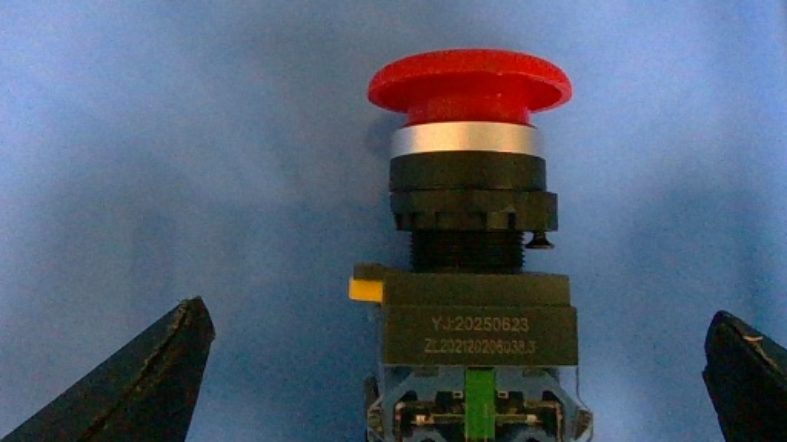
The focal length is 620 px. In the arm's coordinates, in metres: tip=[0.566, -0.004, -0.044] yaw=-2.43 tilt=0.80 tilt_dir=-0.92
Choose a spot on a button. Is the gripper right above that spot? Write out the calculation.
Button: at (474, 200)
Going straight down, the gripper lands at: (446, 306)
Gap right in the picture ≈ 0.004 m
Gap up in the picture ≈ 0.017 m
Picture right, in the arm's axes = (cos(yaw), sin(yaw)) = (cos(-2.43), sin(-2.43)) = (-0.757, -0.653)
Picture up, in the arm's axes = (-sin(yaw), cos(yaw)) = (0.653, -0.757)
Move = gap right × picture right + gap up × picture up = 0.004 × (-0.757, -0.653) + 0.017 × (0.653, -0.757) = (0.008, -0.015) m
Goal = tip + move = (0.566, -0.004) + (0.008, -0.015) = (0.574, -0.019) m
Distance to move = √(0.008² + (-0.015)²) = 0.017 m
Lined up (within 0.02 m)? 0.017 < 0.02, so yes
